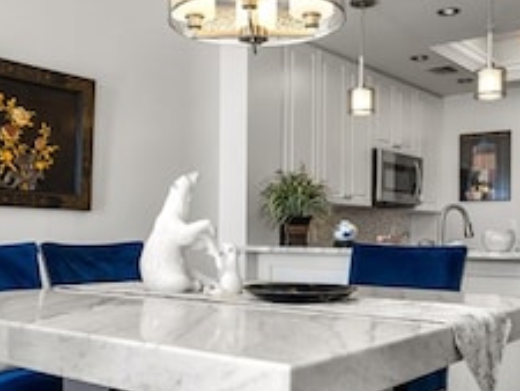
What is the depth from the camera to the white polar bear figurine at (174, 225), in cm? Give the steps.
Edge pixels: (183, 174), (182, 292)
Real size parallel to the image plane ~ 34.2 cm
Size in pixels = sqrt((183 - 182)**2 + (292 - 174)**2) = 118 px
Focal length ~ 700 px
Distance from the camera = focal length * real size / size in pixels = 700 * 34.2 / 118 = 202.9 cm
